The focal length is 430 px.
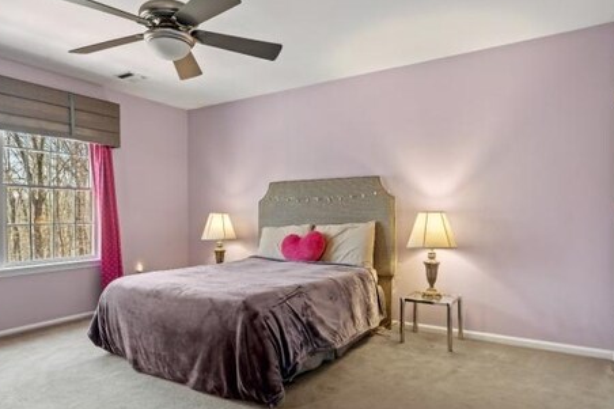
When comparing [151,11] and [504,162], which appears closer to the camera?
[151,11]

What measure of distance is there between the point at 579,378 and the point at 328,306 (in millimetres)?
1739

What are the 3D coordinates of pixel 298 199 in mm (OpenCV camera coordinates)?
(-106, -55, 4822)

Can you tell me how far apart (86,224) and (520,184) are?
14.4ft

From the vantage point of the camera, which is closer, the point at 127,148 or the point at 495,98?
the point at 495,98

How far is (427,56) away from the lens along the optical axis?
160 inches

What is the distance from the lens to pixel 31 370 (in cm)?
295

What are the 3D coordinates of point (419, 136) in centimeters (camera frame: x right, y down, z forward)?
(106, -64, 421)

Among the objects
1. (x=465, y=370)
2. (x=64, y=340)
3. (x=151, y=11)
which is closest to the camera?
(x=151, y=11)

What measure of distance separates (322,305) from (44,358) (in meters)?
2.23

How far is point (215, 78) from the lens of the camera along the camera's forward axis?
456 cm

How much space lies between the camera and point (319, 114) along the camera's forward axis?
15.7ft

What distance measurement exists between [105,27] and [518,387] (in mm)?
3911

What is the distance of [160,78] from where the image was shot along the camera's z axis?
4528mm

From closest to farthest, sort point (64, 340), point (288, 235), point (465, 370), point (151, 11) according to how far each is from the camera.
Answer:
point (151, 11) < point (465, 370) < point (64, 340) < point (288, 235)

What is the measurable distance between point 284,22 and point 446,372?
2.81 m

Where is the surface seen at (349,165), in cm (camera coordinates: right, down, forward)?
(44, -41, 459)

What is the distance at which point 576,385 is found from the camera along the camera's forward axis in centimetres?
282

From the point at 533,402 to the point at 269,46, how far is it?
103 inches

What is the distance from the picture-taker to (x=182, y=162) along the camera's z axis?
5784 mm

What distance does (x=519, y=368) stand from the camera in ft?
10.3

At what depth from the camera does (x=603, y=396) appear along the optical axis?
2651 mm

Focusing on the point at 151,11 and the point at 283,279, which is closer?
the point at 151,11
